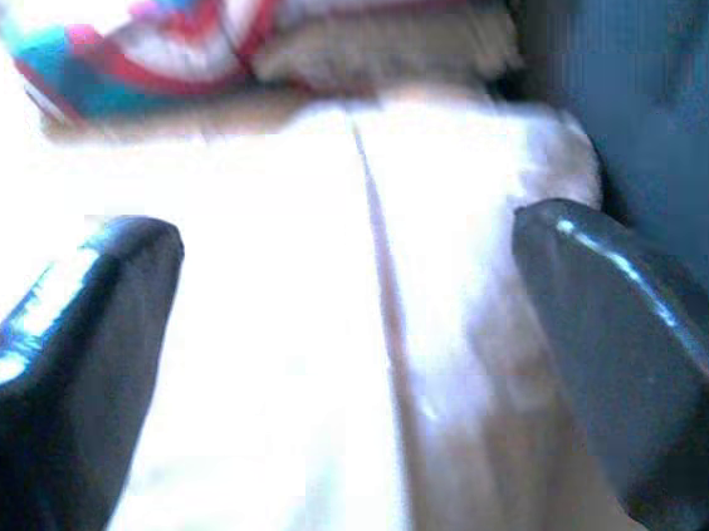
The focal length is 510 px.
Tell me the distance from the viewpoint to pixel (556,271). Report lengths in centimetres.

8.9 centimetres

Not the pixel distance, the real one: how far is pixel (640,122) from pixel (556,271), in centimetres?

47.9 centimetres

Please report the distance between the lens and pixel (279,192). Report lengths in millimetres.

530 millimetres

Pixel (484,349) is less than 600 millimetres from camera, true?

Yes

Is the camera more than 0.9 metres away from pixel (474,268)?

No

